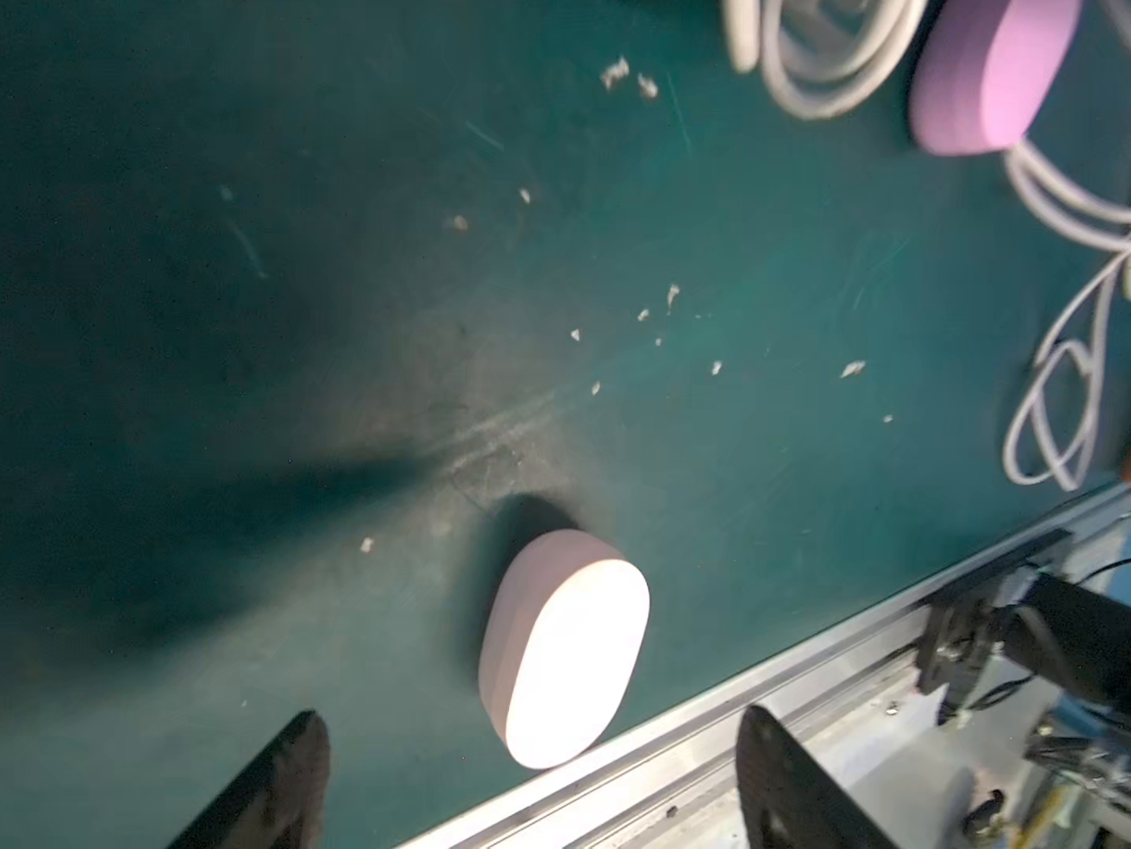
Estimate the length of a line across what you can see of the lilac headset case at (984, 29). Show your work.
Physical size ≈ 4.3 cm
Endpoints: (941, 8), (1060, 66)
Size in the image = √((1060 - 941)² + (66 - 8)²) = 132 px
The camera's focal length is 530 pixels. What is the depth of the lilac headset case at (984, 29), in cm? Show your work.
Depth = focal length × physical size / size in the image = 530 × 4.3 / 132 = 17.3 cm
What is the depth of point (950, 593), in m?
0.32
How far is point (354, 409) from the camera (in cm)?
11.6
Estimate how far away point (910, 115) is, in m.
0.18
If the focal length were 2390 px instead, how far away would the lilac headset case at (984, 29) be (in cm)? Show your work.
Depth = focal length × physical size / size in the image = 2390 × 4.3 / 132 = 77.9 cm
